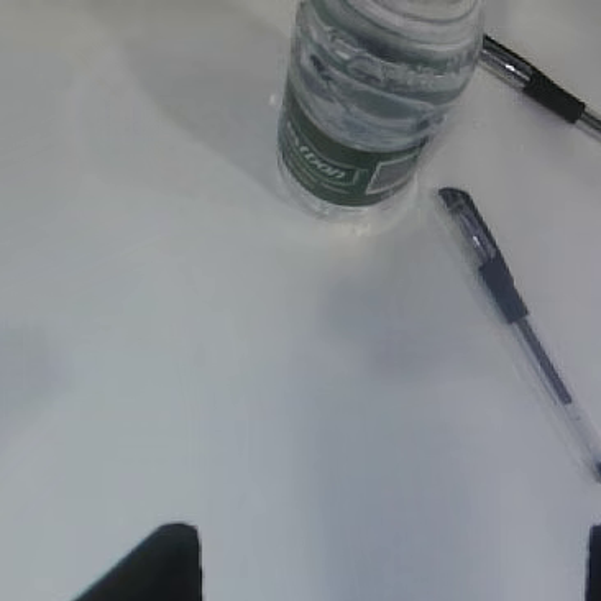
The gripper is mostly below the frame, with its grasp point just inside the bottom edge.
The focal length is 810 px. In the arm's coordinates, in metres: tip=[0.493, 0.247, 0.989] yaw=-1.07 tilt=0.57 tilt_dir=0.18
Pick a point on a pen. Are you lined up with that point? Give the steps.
Pen: pixel (496, 275)
Going straight down, the gripper lands at: (282, 534)
Gap right in the picture ≈ 0.091 m
Gap up in the picture ≈ 0.114 m
Picture right, in the arm's axes = (cos(yaw), sin(yaw)) = (cos(-1.07), sin(-1.07)) = (0.480, -0.877)
Picture up, in the arm's axes = (-sin(yaw), cos(yaw)) = (0.877, 0.480)
Move = gap right · picture right + gap up · picture up = 0.091 · (0.480, -0.877) + 0.114 · (0.877, 0.480) = (0.144, -0.025) m
Goal = tip + move = (0.493, 0.247) + (0.144, -0.025) = (0.637, 0.222) m
Length of the move = √(0.144² + (-0.025)²) = 0.146 m
Lined up (within 0.02 m)? 0.146 ≥ 0.02, so no
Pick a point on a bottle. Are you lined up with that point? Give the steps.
Bottle: pixel (378, 73)
Going straight down, the gripper lands at: (282, 534)
Gap right in the picture ≈ 0.015 m
Gap up in the picture ≈ 0.139 m
Picture right, in the arm's axes = (cos(yaw), sin(yaw)) = (cos(-1.07), sin(-1.07)) = (0.480, -0.877)
Picture up, in the arm's axes = (-sin(yaw), cos(yaw)) = (0.877, 0.480)
Move = gap right · picture right + gap up · picture up = 0.015 · (0.480, -0.877) + 0.139 · (0.877, 0.480) = (0.129, 0.054) m
Goal = tip + move = (0.493, 0.247) + (0.129, 0.054) = (0.622, 0.301) m
Length of the move = √(0.129² + 0.054²) = 0.140 m
Lined up (within 0.02 m)? 0.140 ≥ 0.02, so no
